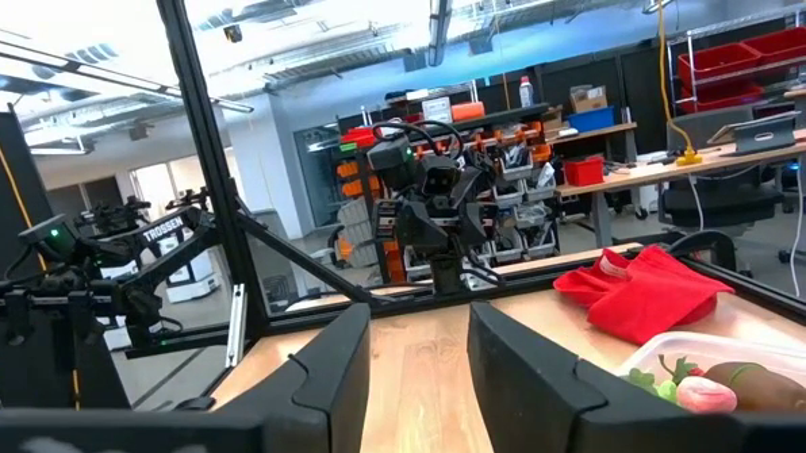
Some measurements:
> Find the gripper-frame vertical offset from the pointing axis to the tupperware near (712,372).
16.5 centimeters down
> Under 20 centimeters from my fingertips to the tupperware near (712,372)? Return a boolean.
false
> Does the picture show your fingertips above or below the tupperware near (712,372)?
above
